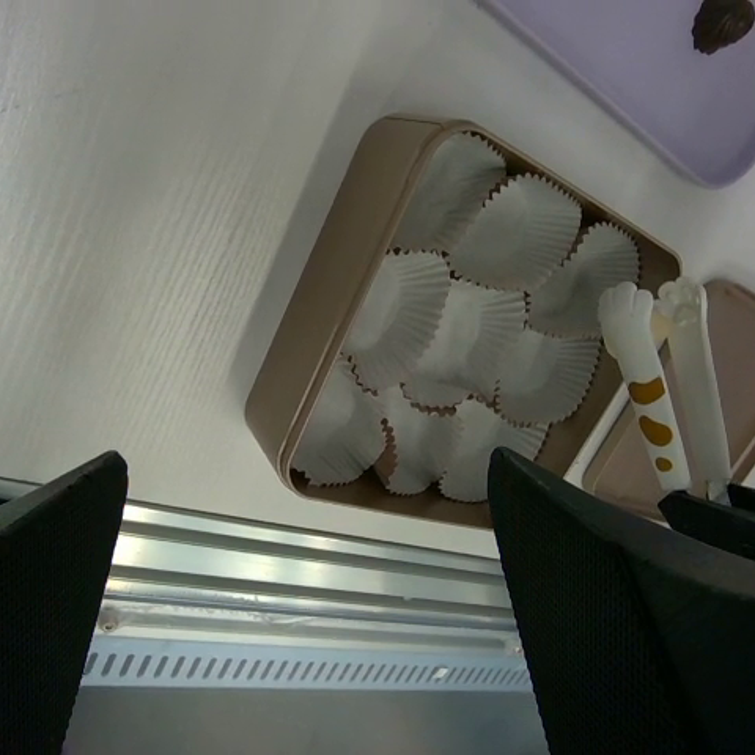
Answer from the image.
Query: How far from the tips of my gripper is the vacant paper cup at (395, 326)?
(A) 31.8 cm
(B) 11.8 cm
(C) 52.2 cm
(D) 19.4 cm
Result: D
